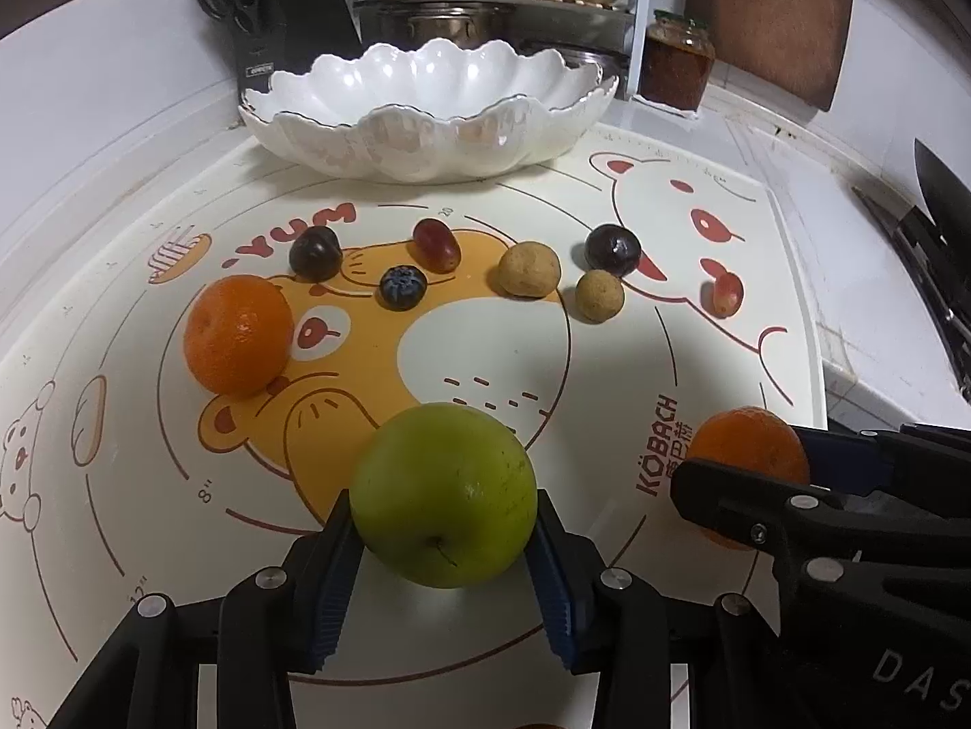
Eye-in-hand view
### Reading across the image the way English is read, which one comes earlier, the dark cherry at (611,248) or the blueberry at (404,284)?
the blueberry

### If the gripper traveled in a straight line from the camera to each object, which trip would be shorter, the green apple or the dark cherry at (611,248)?
the green apple

### If I tell someone standing where the camera is to look right of the blueberry to find the dark cherry at (611,248), is that correct advice?
yes

### To make the dark cherry at (611,248) as far from the camera as the green apple, which way would the dark cherry at (611,248) need to move, toward the camera or away from the camera?
toward the camera

### If you resized a life-size image of the blueberry to match the actual dimensions of the green apple, would you be shrinking it?
no

### If you slide a sheet of paper up over the printed photo from its bottom edge, which of the dark cherry at (611,248) or the green apple gets hidden first?
the green apple

